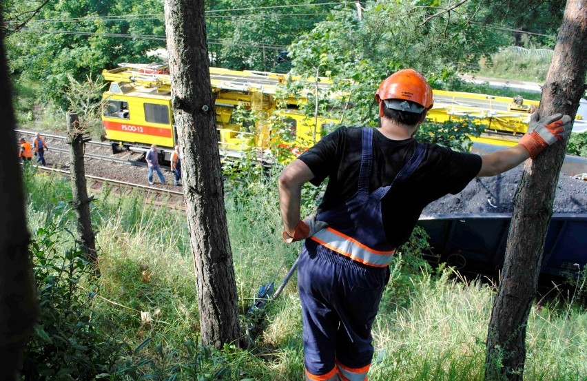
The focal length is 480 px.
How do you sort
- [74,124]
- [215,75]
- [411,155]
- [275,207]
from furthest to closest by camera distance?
1. [215,75]
2. [275,207]
3. [74,124]
4. [411,155]

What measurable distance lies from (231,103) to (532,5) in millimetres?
10141

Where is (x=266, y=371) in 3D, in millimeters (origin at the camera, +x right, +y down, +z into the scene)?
(-190, 1301, 3475)

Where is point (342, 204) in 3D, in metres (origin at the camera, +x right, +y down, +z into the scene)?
(0.26, 0.08, 2.59)

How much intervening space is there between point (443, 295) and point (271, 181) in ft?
10.9

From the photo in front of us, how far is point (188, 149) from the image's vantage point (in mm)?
3438

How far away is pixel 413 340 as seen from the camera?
385cm

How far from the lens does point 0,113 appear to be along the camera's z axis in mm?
760

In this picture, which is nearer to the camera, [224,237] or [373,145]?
[373,145]

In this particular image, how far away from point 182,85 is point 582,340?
151 inches

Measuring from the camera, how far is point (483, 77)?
2634cm

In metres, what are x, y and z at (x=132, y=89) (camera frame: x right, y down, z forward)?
(-4.92, -3.07, 14.79)

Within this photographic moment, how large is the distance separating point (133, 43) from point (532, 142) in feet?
63.3

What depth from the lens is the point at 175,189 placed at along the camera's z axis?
1324 centimetres

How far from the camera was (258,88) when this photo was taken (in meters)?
12.6

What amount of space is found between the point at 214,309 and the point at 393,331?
1.66 meters

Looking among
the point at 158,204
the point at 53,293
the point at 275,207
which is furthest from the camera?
the point at 158,204

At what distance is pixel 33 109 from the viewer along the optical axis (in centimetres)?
2058

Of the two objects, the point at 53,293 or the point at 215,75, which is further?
the point at 215,75

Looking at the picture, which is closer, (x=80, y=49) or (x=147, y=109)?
(x=147, y=109)

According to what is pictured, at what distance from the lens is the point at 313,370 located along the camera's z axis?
111 inches

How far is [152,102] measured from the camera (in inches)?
551

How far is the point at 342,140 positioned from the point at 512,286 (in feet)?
5.80
